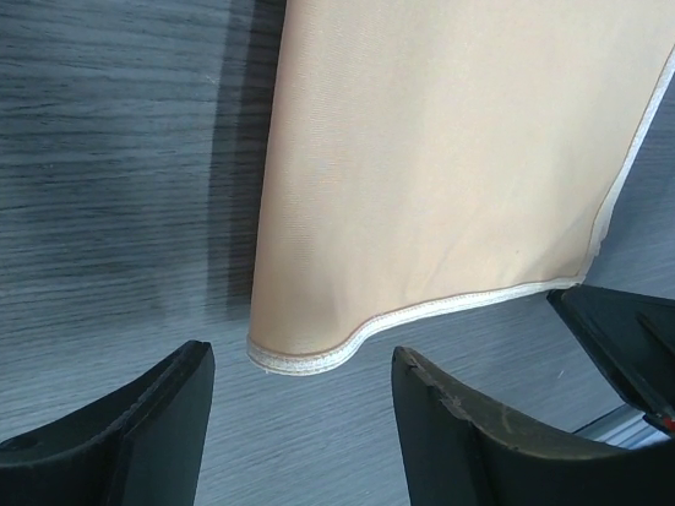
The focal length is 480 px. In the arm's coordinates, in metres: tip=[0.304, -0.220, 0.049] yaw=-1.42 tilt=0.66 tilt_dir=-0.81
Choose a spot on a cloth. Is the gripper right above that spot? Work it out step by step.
Cloth: pixel (455, 139)
Going straight down, the gripper lands at: (258, 314)
Offset right in the picture ≈ 0.092 m
Offset up in the picture ≈ 0.050 m
Picture right, in the arm's axes = (cos(yaw), sin(yaw)) = (cos(-1.42), sin(-1.42)) = (0.150, -0.989)
Picture up, in the arm's axes = (-sin(yaw), cos(yaw)) = (0.989, 0.150)
Move = offset right · picture right + offset up · picture up = 0.092 · (0.150, -0.989) + 0.050 · (0.989, 0.150) = (0.063, -0.083) m
Target = tip + move = (0.304, -0.220) + (0.063, -0.083) = (0.367, -0.303) m
Length of the move = √(0.063² + (-0.083)²) = 0.104 m
Lined up (within 0.02 m)? 0.104 ≥ 0.02, so no
